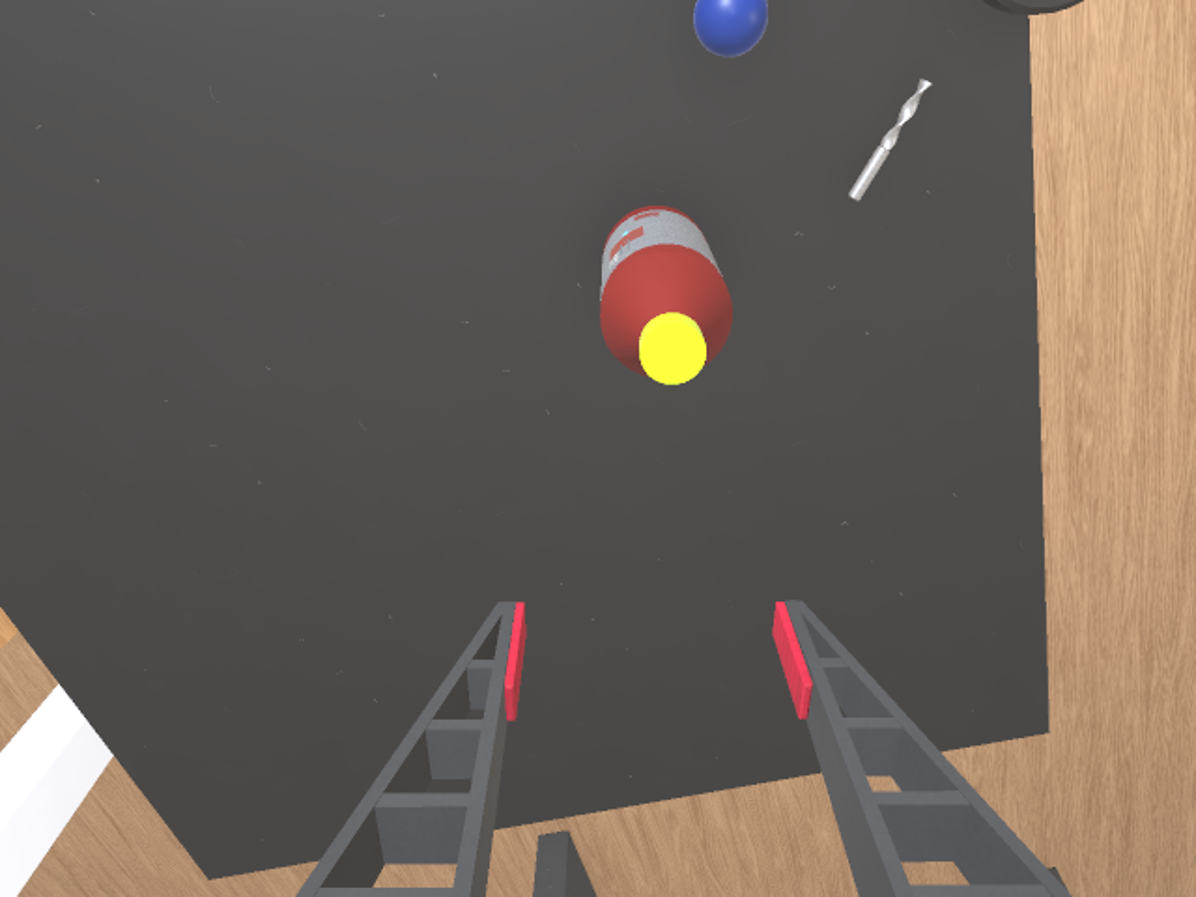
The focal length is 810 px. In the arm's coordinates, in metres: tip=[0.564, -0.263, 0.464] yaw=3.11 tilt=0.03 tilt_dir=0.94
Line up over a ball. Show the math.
Ball: pixel (729, 25)
Where the gripper would land: (623, 210)
Offset right in the image ≈ 0.054 m
Offset up in the image ≈ 0.102 m
Image right, in the arm's axes = (cos(yaw), sin(yaw)) = (cos(3.11), sin(3.11)) = (-1.000, 0.032)
Image up, in the arm's axes = (-sin(yaw), cos(yaw)) = (-0.032, -1.000)
Move = offset right · image right + offset up · image up = 0.054 · (-1.000, 0.032) + 0.102 · (-0.032, -1.000) = (-0.057, -0.100) m
Goal = tip + move = (0.564, -0.263) + (-0.057, -0.100) = (0.507, -0.363) m
Length of the move = √((-0.057)² + (-0.100)²) = 0.115 m
Lined up before the move (within 0.02 m)? 0.115 ≥ 0.02, so no
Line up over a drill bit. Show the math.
Drill bit: pixel (886, 142)
Where the gripper would land: (623, 210)
Offset right in the image ≈ 0.155 m
Offset up in the image ≈ 0.040 m
Image right, in the arm's axes = (cos(yaw), sin(yaw)) = (cos(3.11), sin(3.11)) = (-1.000, 0.032)
Image up, in the arm's axes = (-sin(yaw), cos(yaw)) = (-0.032, -1.000)
Move = offset right · image right + offset up · image up = 0.155 · (-1.000, 0.032) + 0.040 · (-0.032, -1.000) = (-0.156, -0.035) m
Goal = tip + move = (0.564, -0.263) + (-0.156, -0.035) = (0.408, -0.298) m
Length of the move = √((-0.156)² + (-0.035)²) = 0.160 m
Lined up before the move (within 0.02 m)? 0.160 ≥ 0.02, so no
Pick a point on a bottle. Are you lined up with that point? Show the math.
Bottle: pixel (662, 296)
Where the gripper would land: (623, 210)
Offset right in the image ≈ 0.016 m
Offset up in the image ≈ -0.012 m
Image right, in the arm's axes = (cos(yaw), sin(yaw)) = (cos(3.11), sin(3.11)) = (-1.000, 0.032)
Image up, in the arm's axes = (-sin(yaw), cos(yaw)) = (-0.032, -1.000)
Move = offset right · image right + offset up · image up = 0.016 · (-1.000, 0.032) + (-0.012) · (-0.032, -1.000) = (-0.016, 0.013) m
Goal = tip + move = (0.564, -0.263) + (-0.016, 0.013) = (0.548, -0.250) m
Length of the move = √((-0.016)² + 0.013²) = 0.021 m
Lined up (within 0.02 m)? 0.021 ≥ 0.02, so no
